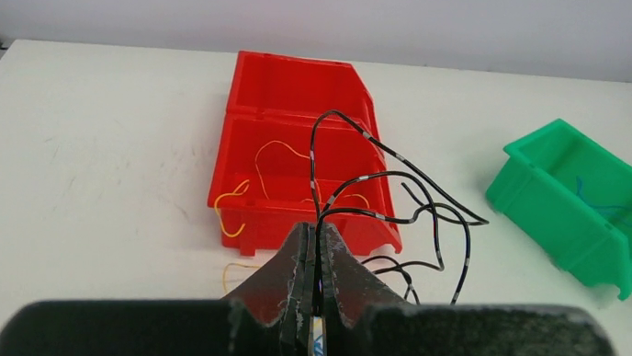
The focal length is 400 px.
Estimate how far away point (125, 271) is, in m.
0.354
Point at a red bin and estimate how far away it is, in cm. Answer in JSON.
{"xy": [287, 87], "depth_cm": 50.8}
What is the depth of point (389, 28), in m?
0.637
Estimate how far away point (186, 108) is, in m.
0.516
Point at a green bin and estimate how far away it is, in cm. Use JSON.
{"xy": [570, 206], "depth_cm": 39.2}
